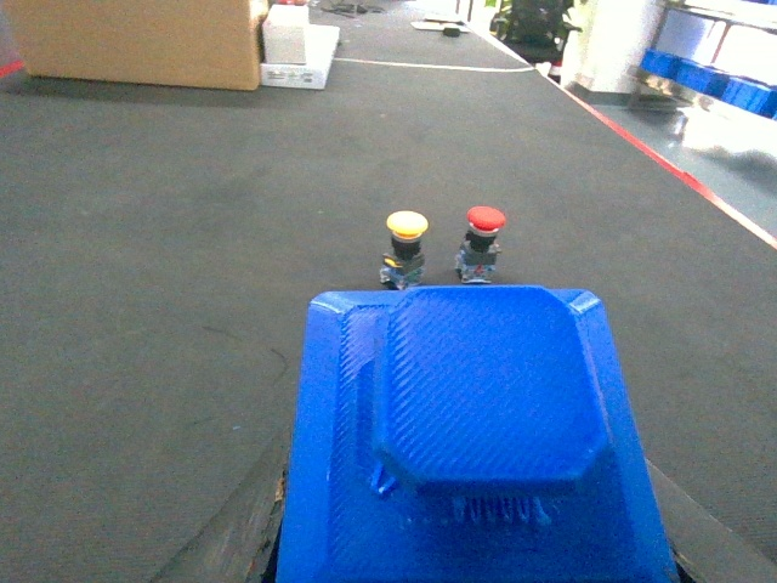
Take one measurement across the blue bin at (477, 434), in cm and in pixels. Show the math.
True span ≈ 5.0 cm
Edges: (295, 434), (636, 434)
Span in the image = 636 - 295 = 341 px
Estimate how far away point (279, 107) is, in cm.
97.7
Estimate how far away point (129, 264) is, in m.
0.518
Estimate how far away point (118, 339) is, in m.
0.428
